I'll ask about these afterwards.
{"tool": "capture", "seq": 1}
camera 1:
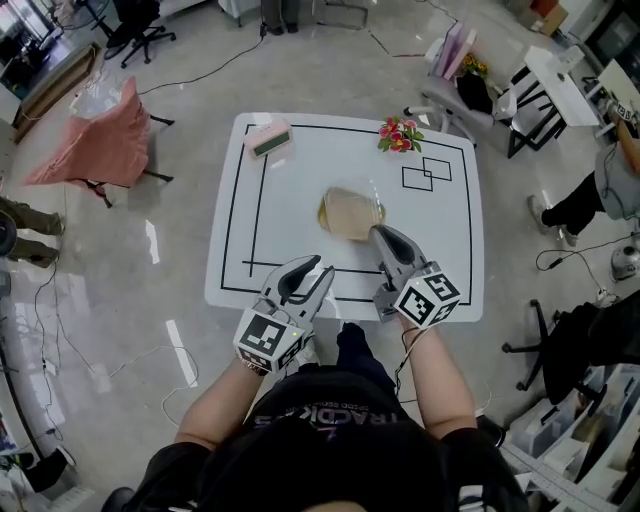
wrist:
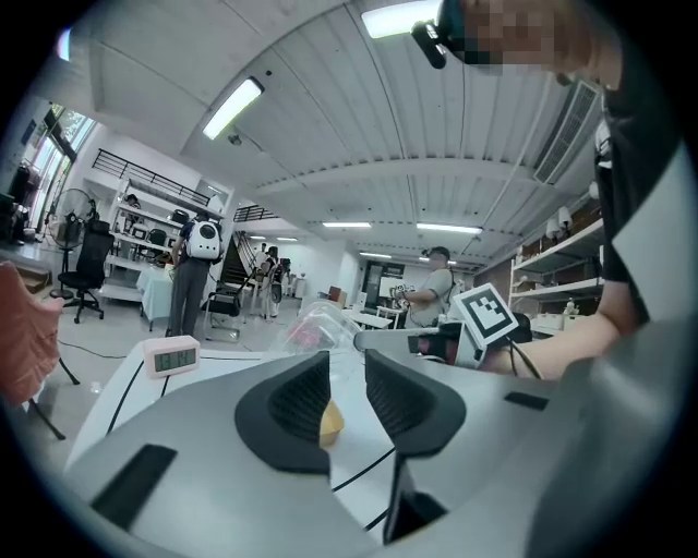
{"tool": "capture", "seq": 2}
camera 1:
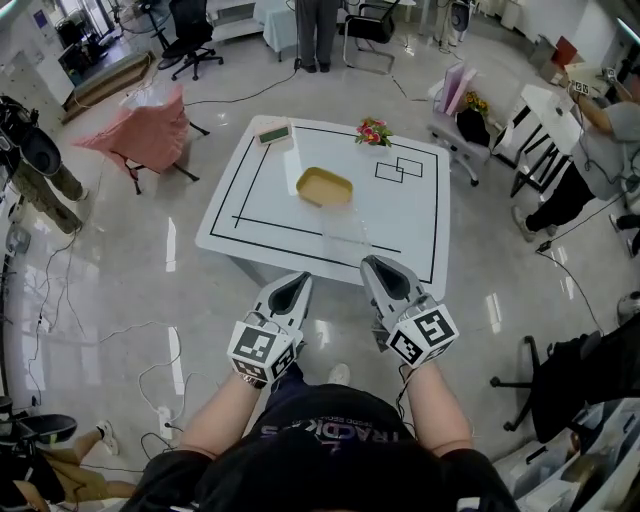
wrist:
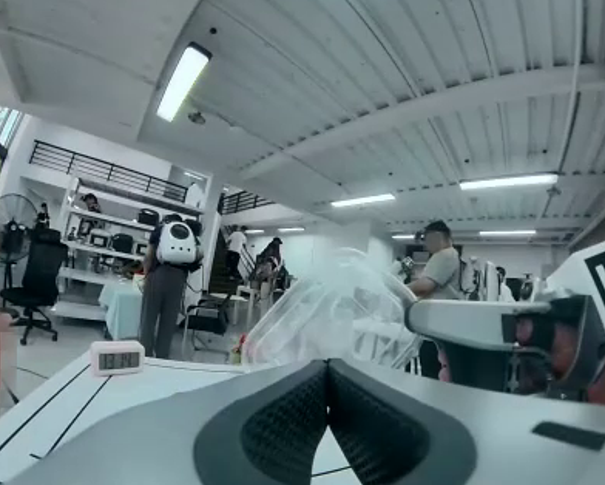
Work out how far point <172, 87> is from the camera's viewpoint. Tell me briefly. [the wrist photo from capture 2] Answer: Maybe 1.71 m.
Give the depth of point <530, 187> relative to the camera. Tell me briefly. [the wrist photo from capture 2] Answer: Approximately 2.58 m.
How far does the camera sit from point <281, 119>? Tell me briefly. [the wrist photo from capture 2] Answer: It's roughly 2.66 m from the lens.
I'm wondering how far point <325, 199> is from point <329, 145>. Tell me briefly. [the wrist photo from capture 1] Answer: About 1.55 m apart.
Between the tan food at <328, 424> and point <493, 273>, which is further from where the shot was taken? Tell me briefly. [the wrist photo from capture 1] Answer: The more distant is point <493, 273>.
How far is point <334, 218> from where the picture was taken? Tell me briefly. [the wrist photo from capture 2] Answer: I'd estimate 4.67 m.
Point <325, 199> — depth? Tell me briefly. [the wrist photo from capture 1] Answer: Looks like 3.44 m.
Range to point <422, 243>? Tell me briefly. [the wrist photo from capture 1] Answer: It's about 4.54 m away.
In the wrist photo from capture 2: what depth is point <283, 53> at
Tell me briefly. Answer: Close to 1.70 m.
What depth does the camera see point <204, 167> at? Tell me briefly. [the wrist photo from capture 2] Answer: Looks like 3.84 m.
